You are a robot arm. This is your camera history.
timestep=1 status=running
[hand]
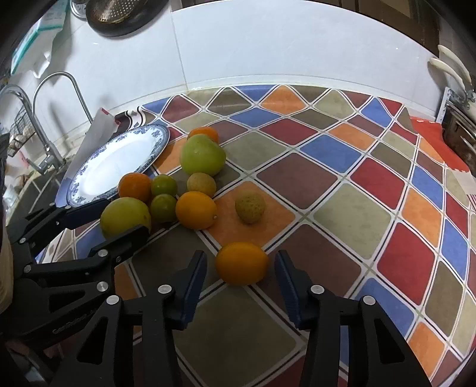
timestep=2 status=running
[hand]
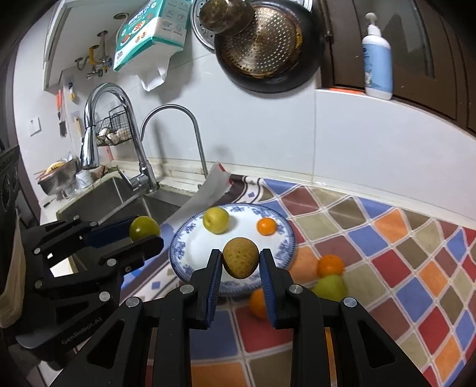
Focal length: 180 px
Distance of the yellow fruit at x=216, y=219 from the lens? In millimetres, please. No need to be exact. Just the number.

319

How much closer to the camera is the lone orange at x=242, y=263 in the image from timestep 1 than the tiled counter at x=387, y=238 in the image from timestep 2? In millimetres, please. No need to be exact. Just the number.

158

